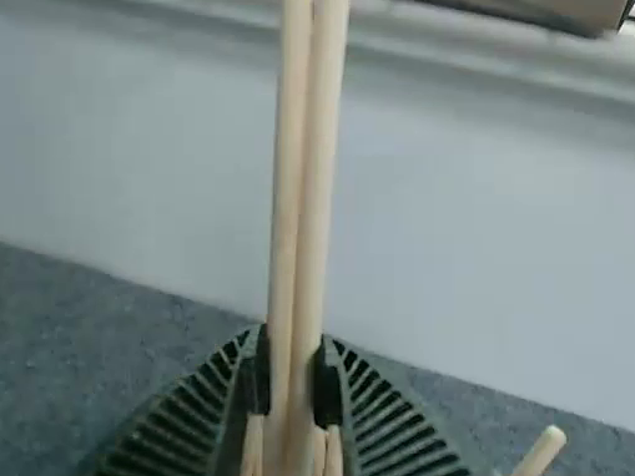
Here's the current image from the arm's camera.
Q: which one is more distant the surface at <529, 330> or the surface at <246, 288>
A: surface at <246, 288>
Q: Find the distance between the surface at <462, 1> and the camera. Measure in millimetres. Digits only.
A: 302
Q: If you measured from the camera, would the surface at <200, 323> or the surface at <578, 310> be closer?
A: surface at <578, 310>
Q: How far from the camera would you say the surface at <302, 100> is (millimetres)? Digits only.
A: 112
